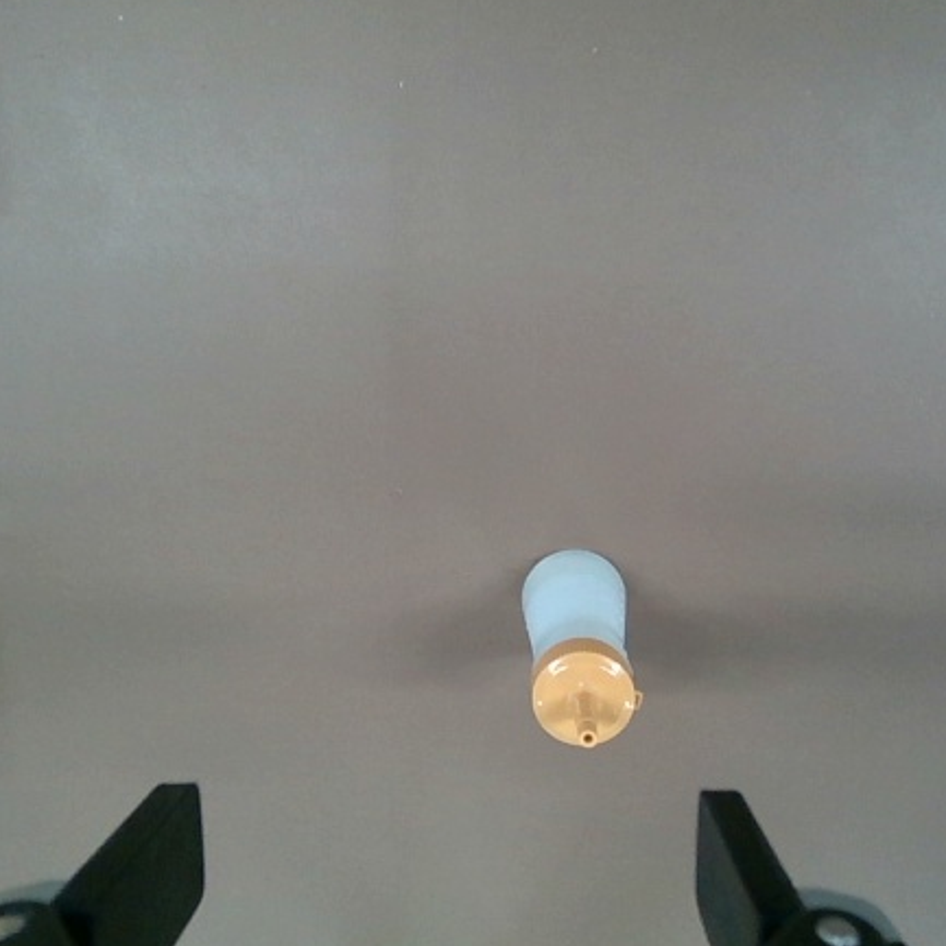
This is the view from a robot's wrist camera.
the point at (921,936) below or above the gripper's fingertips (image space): below
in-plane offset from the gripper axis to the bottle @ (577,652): 4.7 centimeters to the right and 4.9 centimeters down
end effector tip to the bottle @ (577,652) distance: 27.4 centimeters
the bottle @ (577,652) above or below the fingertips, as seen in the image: above
